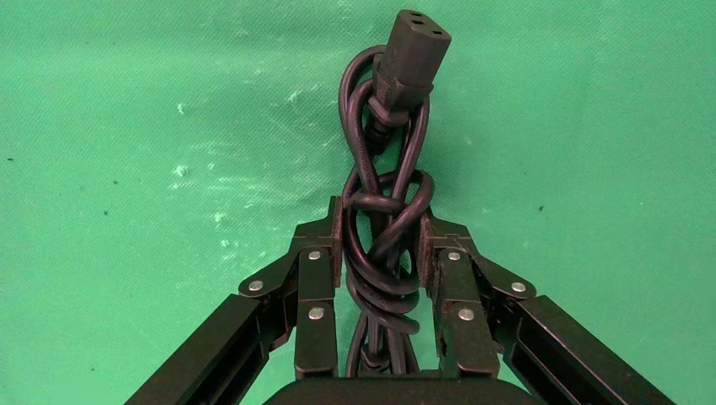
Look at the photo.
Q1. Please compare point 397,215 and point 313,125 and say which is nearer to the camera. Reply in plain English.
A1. Between point 313,125 and point 397,215, the nearer to the camera turns out to be point 397,215.

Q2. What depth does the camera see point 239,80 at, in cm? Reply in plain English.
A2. The distance from the camera to point 239,80 comes out to 16.7 cm.

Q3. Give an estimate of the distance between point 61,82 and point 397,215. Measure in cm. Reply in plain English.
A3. The distance separating point 61,82 and point 397,215 is roughly 16.4 cm.

